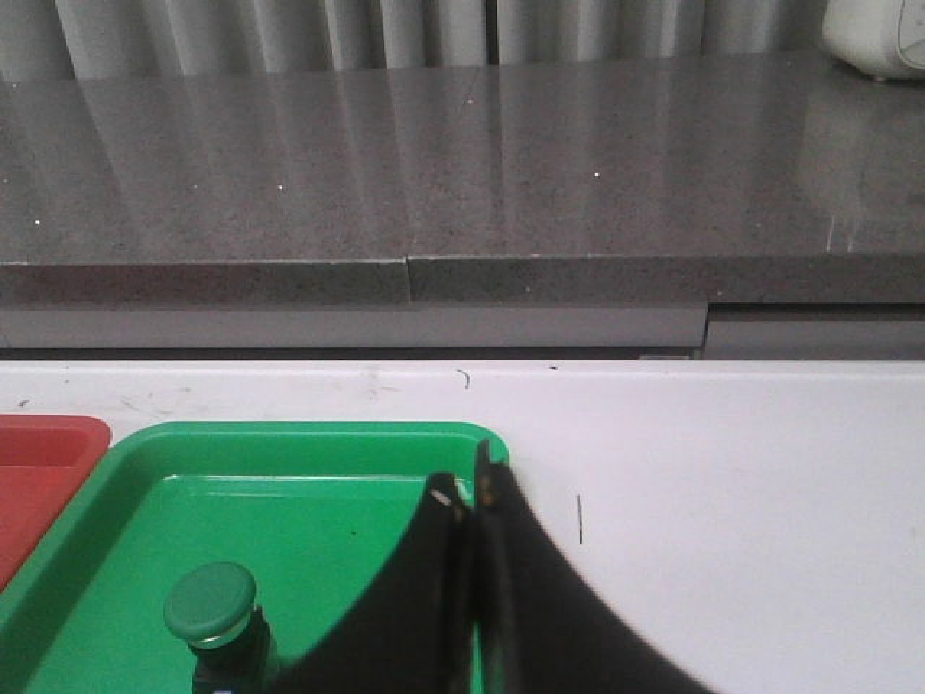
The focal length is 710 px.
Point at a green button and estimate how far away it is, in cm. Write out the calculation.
Pixel: (210, 603)
Edge pixels: (175, 584), (248, 621)
Span in pixels = √((248 - 175)² + (621 - 584)²) = 82 px
Actual span ≈ 3.6 cm
Distance = focal length × actual span / span in pixels = 710 × 3.6 / 82 = 31.2 cm
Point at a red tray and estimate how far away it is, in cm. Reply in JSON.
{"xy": [49, 454], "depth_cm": 49.5}
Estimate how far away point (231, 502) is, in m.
0.46
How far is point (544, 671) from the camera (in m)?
0.06
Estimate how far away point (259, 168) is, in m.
0.71
